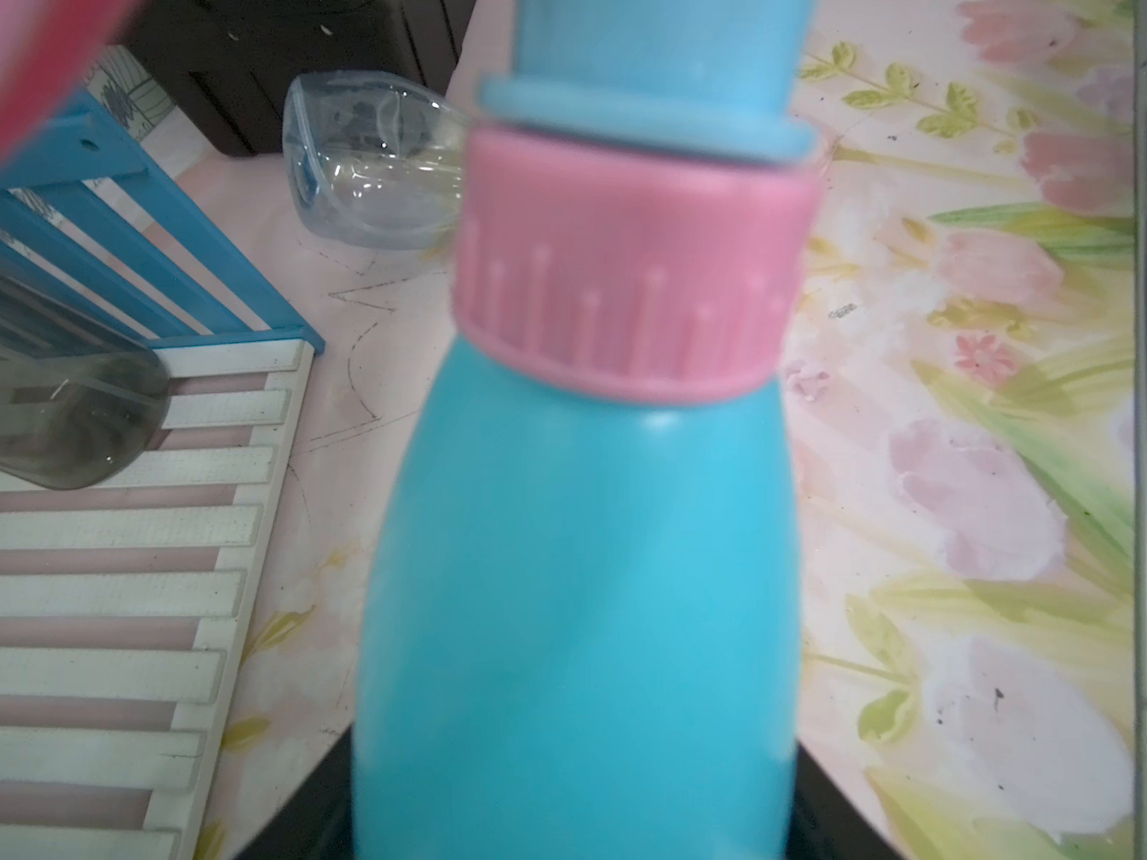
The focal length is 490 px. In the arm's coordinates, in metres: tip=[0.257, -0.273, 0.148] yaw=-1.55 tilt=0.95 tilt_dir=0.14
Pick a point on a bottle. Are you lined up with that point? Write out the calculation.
Bottle: at (14, 382)
Spot straight below the gripper: (616, 688)
Offset right in the picture ≈ -0.252 m
Offset up in the picture ≈ 0.112 m
Picture right, in the arm's axes = (cos(yaw), sin(yaw)) = (cos(-1.55), sin(-1.55)) = (0.021, -1.000)
Picture up, in the arm's axes = (-sin(yaw), cos(yaw)) = (1.000, 0.021)
Move = offset right · picture right + offset up · picture up = -0.252 · (0.021, -1.000) + 0.112 · (1.000, 0.021) = (0.107, 0.254) m
Goal = tip + move = (0.257, -0.273) + (0.107, 0.254) = (0.364, -0.019) m
Distance to move = √(0.107² + 0.254²) = 0.276 m
Lined up (within 0.02 m)? 0.276 ≥ 0.02, so no
